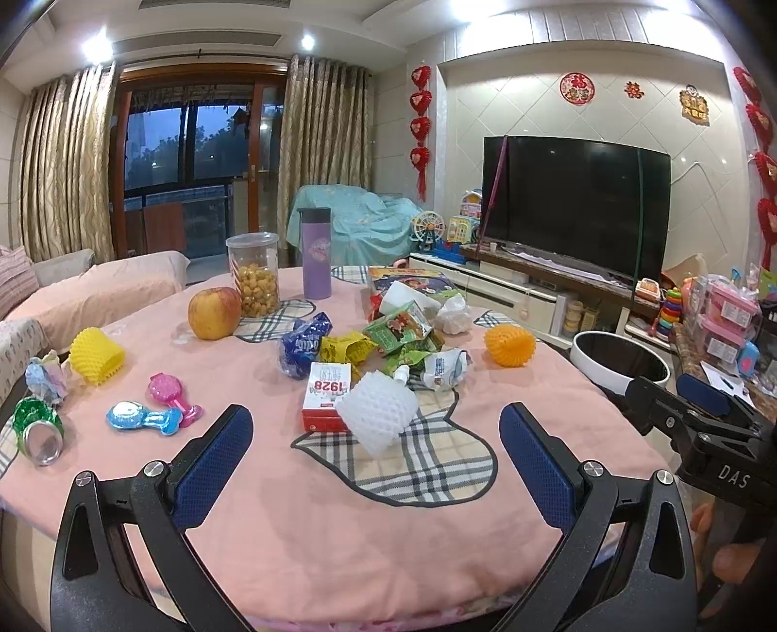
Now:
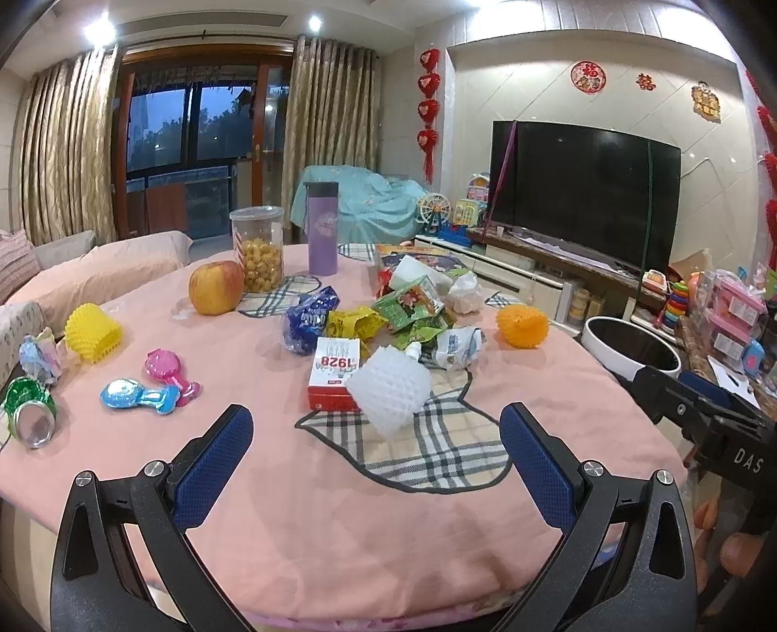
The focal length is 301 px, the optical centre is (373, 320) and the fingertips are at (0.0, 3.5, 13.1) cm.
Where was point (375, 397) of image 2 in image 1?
[363, 420]
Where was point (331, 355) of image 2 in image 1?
[324, 379]
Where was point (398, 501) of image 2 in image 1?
[387, 515]
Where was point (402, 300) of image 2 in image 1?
[391, 325]
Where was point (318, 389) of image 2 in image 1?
[312, 411]
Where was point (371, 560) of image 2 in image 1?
[363, 568]
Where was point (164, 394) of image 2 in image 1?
[167, 416]
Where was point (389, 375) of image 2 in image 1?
[375, 399]
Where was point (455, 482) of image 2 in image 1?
[440, 497]
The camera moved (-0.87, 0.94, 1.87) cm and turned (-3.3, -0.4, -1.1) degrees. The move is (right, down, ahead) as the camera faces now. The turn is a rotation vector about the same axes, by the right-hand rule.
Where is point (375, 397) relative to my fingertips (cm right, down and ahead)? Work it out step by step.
Match in image 1: (363, 420)
Lens distortion: too large to triangulate
Estimated depth ~ 21.7 cm
Right of the camera ~ 0.2 cm
Down from the camera ~ 5.7 cm
Offset = (right, down, depth) - fingertips = (0.2, 5.7, 21.7) - (0.0, 3.5, 13.1) = (0.2, 2.2, 8.6) cm
Between the fingers? no
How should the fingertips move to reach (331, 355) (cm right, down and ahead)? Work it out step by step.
Match in image 1: (324, 379)
Lens distortion: small
With the camera's turn undone = (324, 379) rotated by (3.3, 0.4, 1.1) degrees = (326, 360)
Shift in x = 326 - 331 = -5 px, too small to triangulate
Estimated depth ~ 30.0 cm
Right of the camera = (x - centre x) * depth / focal length = (331 - 373) * 30.0 / 301 = -4.2 cm
Down from the camera = (y - centre y) * depth / focal length = (355 - 320) * 30.0 / 301 = 3.5 cm
Offset = (right, down, depth) - fingertips = (-4.2, 3.5, 30.0) - (0.0, 3.5, 13.1) = (-4.2, 0.0, 16.9) cm
Between the fingers? no
